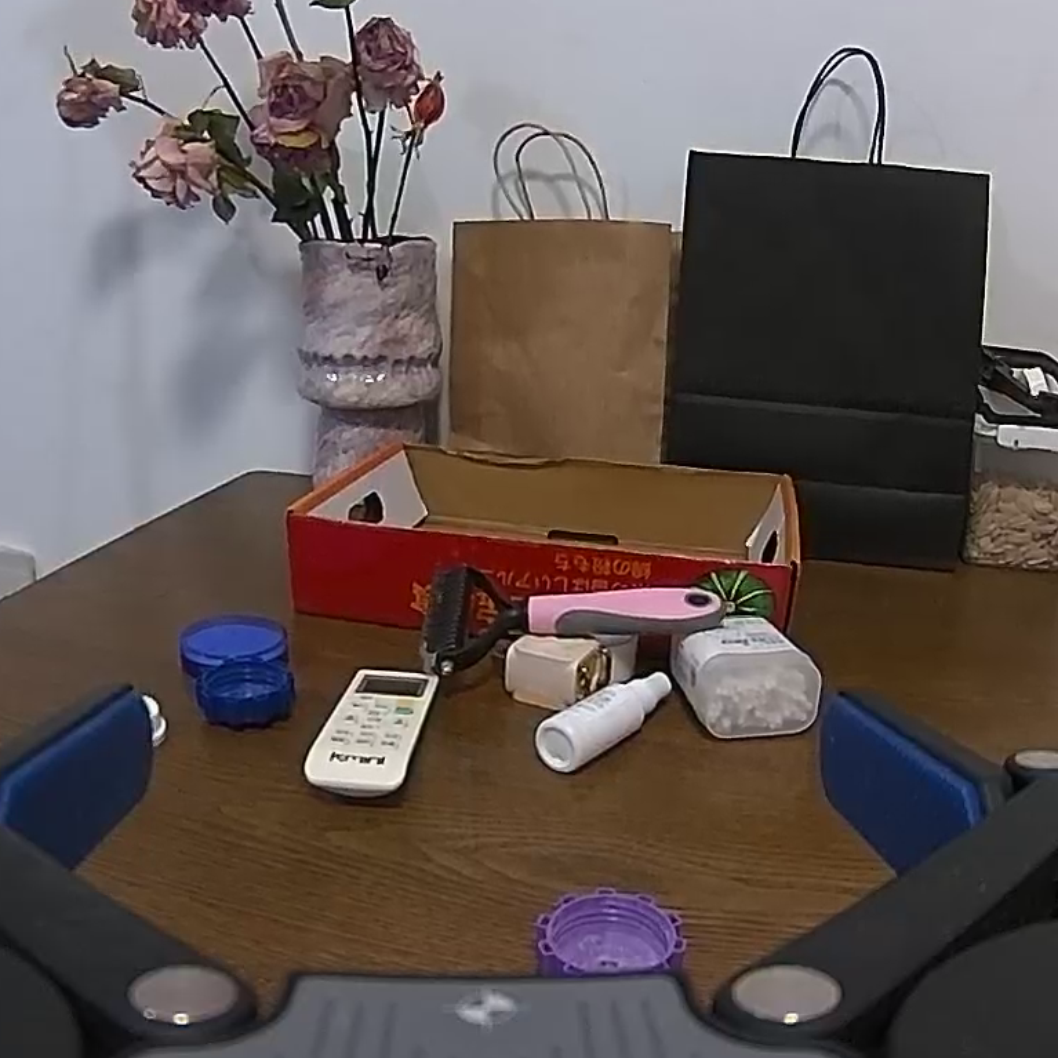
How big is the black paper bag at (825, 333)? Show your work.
Real size ≈ 31.7 cm
Edges: (808, 551), (840, 163)
Size in pixels = √((840 - 808)² + (551 - 163)²) = 389 px
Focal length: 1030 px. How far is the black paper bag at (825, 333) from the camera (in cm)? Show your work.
Distance = focal length · real size / size in pixels = 1030 · 31.7 / 389 = 83.9 cm
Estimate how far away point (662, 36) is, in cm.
87.6
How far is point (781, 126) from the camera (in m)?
0.87
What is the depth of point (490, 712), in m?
0.55
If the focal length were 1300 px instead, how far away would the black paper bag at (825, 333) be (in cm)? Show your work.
Distance = focal length · real size / size in pixels = 1300 · 31.7 / 389 = 105.9 cm
